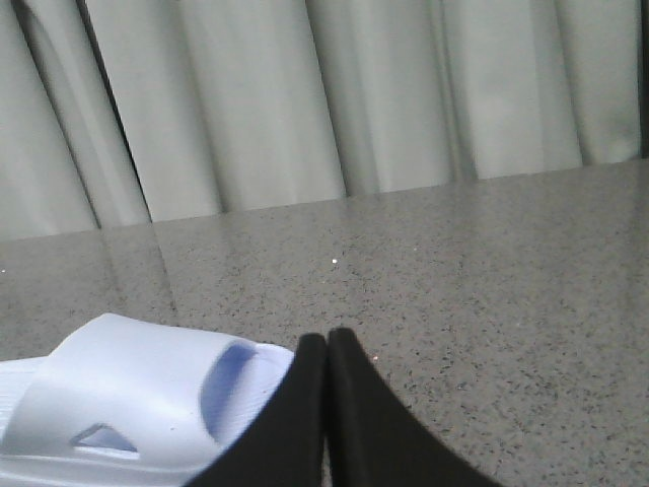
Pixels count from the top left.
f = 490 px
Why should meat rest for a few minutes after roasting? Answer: Resting helps the meat keep its juices when it is cut.
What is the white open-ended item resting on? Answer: A speckled grey surface
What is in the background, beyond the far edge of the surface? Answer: Pale, curtain-like vertical folds
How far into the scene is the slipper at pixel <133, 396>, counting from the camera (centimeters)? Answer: 22.8
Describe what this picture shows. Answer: A white slipper-like item lies on a speckled grey surface near a dark pointed gripper, with pale vertical folds like a curtain behind.
